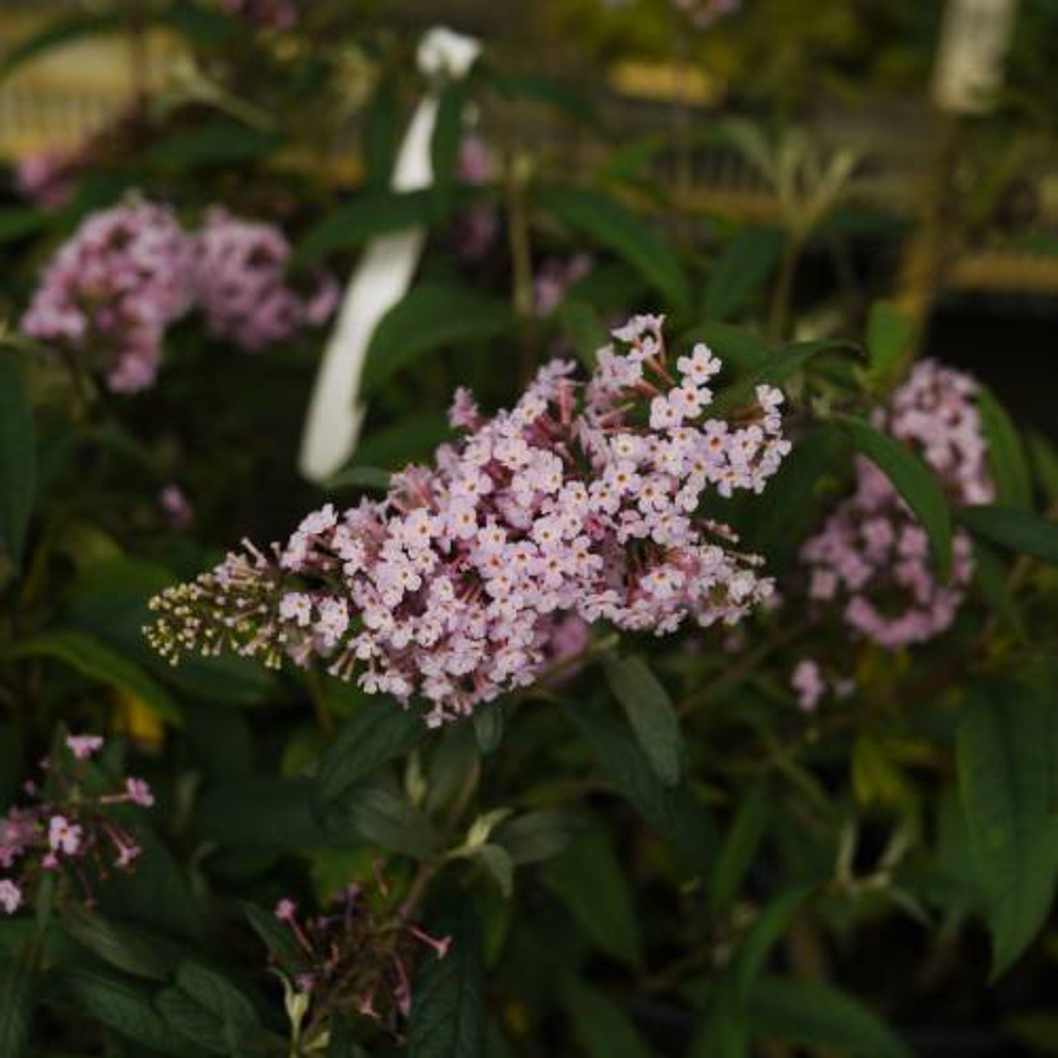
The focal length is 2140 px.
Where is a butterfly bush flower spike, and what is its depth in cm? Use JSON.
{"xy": [511, 538], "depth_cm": 44.8}
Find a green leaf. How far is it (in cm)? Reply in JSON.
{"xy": [908, 485], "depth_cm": 46.9}
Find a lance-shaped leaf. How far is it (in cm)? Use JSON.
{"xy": [621, 235], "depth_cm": 63.2}
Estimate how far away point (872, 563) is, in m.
0.564
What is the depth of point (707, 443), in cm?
44.7
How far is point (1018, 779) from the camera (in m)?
0.521
